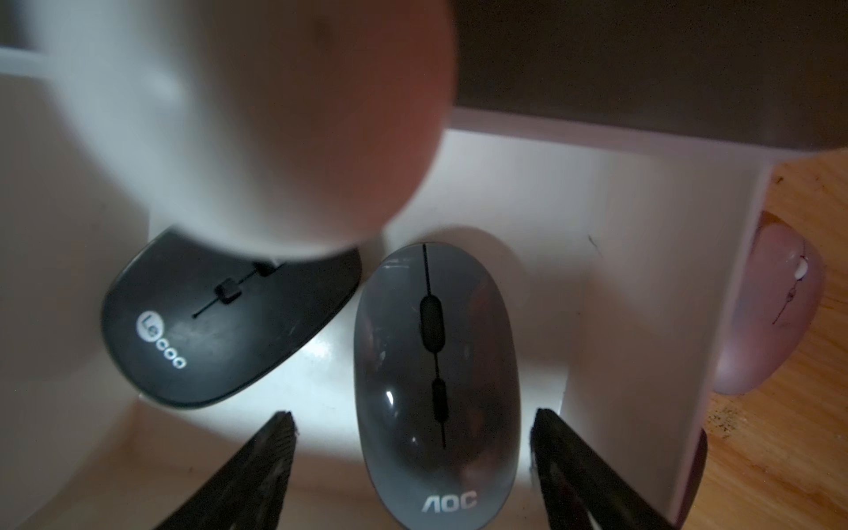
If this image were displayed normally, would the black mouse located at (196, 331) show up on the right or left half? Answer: left
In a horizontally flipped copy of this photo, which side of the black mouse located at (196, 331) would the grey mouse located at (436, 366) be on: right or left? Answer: left
